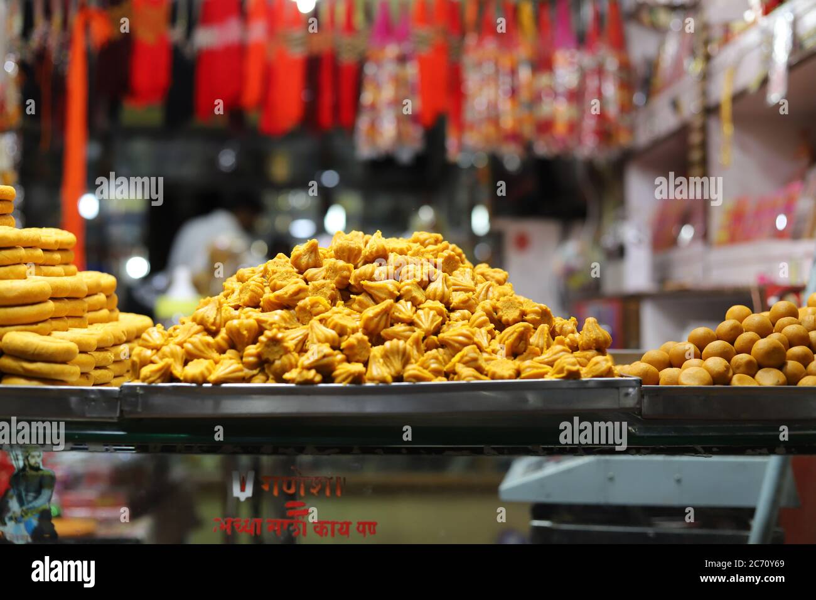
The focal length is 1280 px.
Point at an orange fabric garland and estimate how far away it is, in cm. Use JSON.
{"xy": [78, 122], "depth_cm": 231.2}
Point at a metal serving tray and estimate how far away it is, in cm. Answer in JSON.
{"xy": [382, 398], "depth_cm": 117.7}
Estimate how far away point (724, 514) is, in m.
1.434
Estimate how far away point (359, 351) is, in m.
1.225
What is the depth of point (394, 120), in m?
2.701
